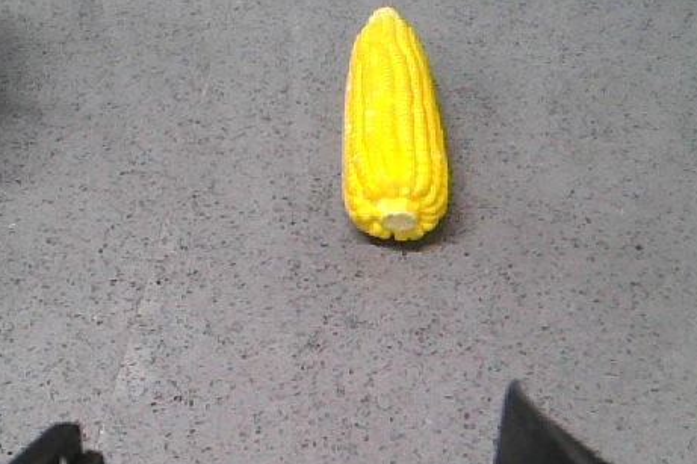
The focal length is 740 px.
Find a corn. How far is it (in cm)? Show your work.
Position in the image: (396, 167)
Opposite edges: (345, 123), (440, 123)
Span in pixels = 440 - 345 = 95 px
Physical span: about 4.8 cm
Depth = focal length * physical span / span in pixels = 740 * 4.8 / 95 = 37.4 cm
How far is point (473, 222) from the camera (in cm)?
38.5
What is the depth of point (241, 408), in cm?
31.7
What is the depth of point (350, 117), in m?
0.388
